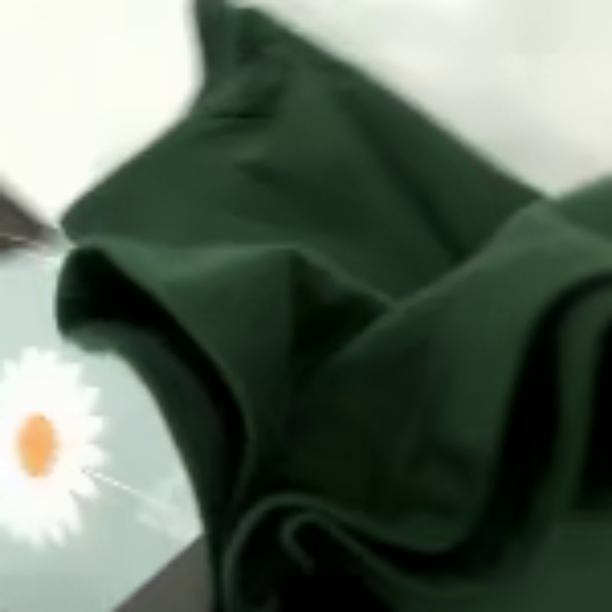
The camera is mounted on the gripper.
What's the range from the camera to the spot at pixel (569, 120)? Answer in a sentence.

Looking through the camera, the spot at pixel (569, 120) is about 408mm away.

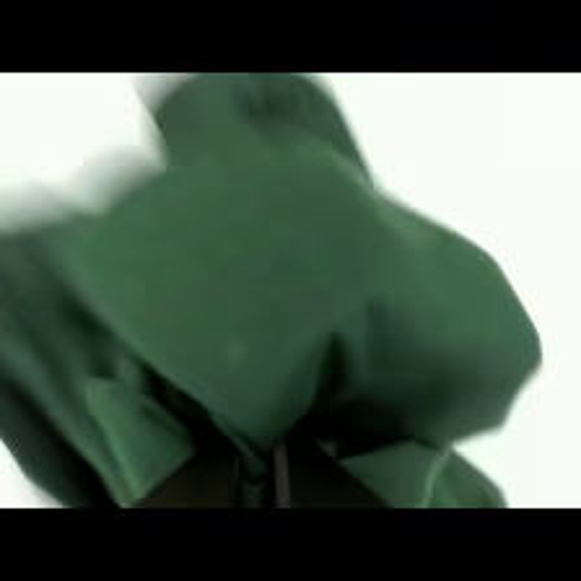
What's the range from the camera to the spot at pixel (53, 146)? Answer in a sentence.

Looking through the camera, the spot at pixel (53, 146) is about 383mm away.

